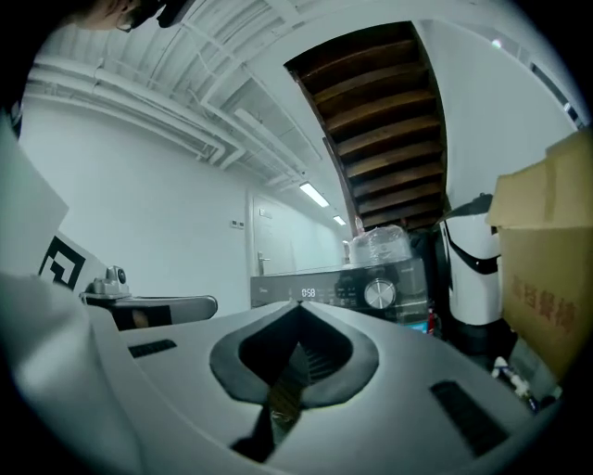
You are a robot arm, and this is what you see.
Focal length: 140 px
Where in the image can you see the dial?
377,292
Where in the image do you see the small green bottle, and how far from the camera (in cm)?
I don't see a small green bottle.
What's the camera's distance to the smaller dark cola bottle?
I don't see the smaller dark cola bottle anywhere in the frame.
